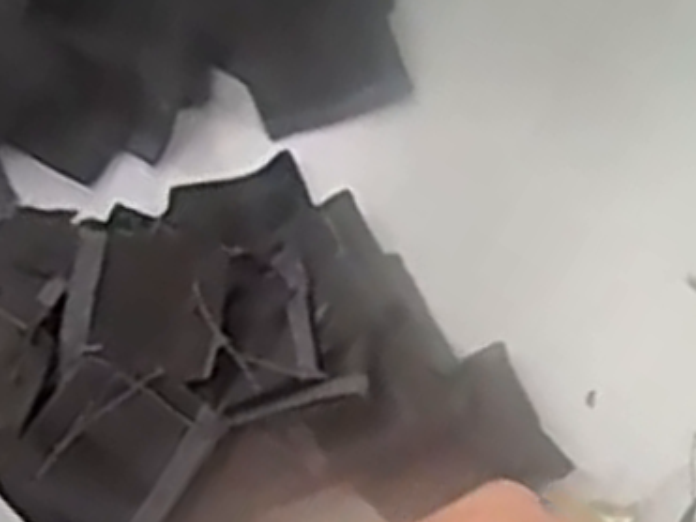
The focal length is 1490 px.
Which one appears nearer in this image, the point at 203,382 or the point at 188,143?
the point at 203,382

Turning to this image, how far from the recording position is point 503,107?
0.533 m

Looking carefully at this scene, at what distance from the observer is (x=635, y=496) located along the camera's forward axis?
456 mm

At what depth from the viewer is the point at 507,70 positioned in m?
0.542

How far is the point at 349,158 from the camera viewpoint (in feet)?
1.710

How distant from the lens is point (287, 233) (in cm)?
50.2

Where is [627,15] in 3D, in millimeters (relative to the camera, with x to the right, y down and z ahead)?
(103, -91, 549)

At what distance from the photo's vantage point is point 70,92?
1.755 feet

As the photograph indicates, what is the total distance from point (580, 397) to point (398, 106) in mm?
128

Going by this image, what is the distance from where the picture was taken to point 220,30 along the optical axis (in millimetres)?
537

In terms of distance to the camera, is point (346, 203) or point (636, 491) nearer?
point (636, 491)

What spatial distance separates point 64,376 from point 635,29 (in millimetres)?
240

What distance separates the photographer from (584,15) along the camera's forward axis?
1.810 ft

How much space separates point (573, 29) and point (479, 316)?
0.413ft

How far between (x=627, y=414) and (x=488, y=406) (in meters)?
0.047

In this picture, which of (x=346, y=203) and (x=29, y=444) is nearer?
(x=29, y=444)

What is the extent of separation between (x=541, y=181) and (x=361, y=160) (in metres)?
0.063

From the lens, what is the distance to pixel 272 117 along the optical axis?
0.539 metres

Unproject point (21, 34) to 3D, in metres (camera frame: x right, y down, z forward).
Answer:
(-0.112, -0.078, 0.532)

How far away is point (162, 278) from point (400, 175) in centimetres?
9.1

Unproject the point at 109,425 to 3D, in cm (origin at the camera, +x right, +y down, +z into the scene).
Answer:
(-7.1, 5.0, 45.9)
